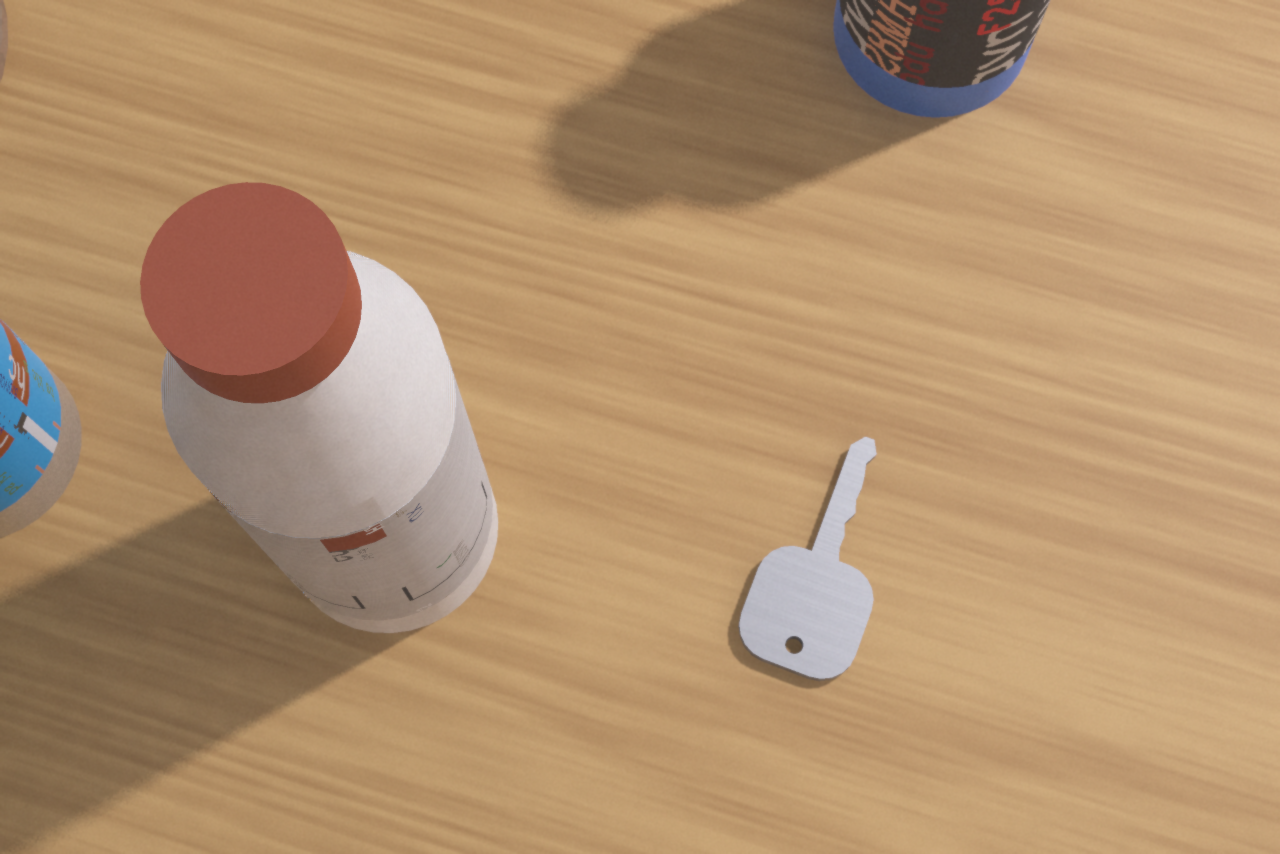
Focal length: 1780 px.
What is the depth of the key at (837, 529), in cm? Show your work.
Real span ≈ 5.6 cm
Edges: (785, 669), (871, 439)
Span in the image = √((871 - 785)² + (669 - 439)²) = 246 px
Distance from the camera = focal length · real span / span in the image = 1780 · 5.6 / 246 = 40.5 cm
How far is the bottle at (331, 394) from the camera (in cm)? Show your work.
Real span ≈ 4.7 cm
Edges: (217, 500), (426, 308)
Span in the image = √((426 - 217)² + (500 - 308)²) = 284 px
Distance from the camera = focal length · real span / span in the image = 1780 · 4.7 / 284 = 29.5 cm
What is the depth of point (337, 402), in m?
0.274
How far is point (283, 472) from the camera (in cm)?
28.3
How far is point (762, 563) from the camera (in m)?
0.392
